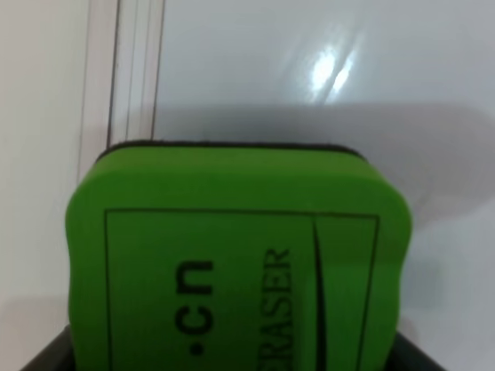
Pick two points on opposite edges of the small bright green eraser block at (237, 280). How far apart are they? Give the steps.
Real size ≈ 5.5 cm
Edge pixels: (70, 280), (399, 280)
Size in pixels = 399 - 70 = 329 px
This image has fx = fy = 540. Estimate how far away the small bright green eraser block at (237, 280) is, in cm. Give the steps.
Distance = focal length × real size / size in pixels = 540 × 5.5 / 329 = 9.0 cm
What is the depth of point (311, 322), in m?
0.092
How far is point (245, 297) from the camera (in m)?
0.091
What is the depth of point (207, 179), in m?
0.086
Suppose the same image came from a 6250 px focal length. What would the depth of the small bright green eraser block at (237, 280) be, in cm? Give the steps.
Distance = focal length × real size / size in pixels = 6250 × 5.5 / 329 = 104.5 cm
